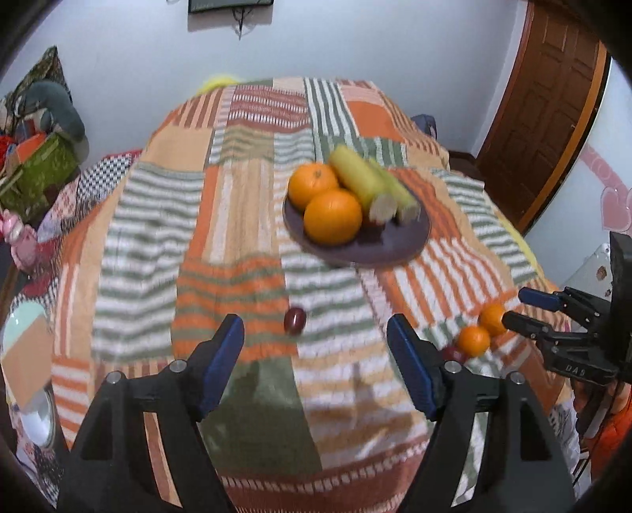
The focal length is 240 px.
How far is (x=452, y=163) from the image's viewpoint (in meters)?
1.762

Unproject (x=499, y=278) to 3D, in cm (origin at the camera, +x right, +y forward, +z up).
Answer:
(23.7, 25.0, -3.1)

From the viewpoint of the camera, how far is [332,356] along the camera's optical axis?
189 mm

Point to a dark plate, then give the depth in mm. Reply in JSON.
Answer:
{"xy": [407, 241], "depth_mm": 282}

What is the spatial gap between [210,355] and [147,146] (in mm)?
412

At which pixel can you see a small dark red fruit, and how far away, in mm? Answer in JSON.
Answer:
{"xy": [294, 321], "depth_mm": 200}

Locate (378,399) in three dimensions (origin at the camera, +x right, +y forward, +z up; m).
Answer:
(0.047, 0.160, -0.112)

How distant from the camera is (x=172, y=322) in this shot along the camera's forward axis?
183 mm

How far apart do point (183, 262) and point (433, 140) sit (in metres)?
0.629

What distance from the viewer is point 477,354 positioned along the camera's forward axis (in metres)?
0.173

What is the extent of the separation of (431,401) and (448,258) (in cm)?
24.8

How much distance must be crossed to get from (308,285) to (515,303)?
265 mm

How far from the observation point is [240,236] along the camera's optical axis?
10.60 inches

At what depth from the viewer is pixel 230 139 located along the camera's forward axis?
369mm

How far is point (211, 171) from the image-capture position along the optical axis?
342 mm

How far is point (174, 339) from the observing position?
6.77 inches

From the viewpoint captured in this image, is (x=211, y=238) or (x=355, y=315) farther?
(x=211, y=238)

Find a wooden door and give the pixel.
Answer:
[545, 107]

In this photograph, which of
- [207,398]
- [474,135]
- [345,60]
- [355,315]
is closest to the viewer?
[207,398]

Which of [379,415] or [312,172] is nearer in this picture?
[379,415]
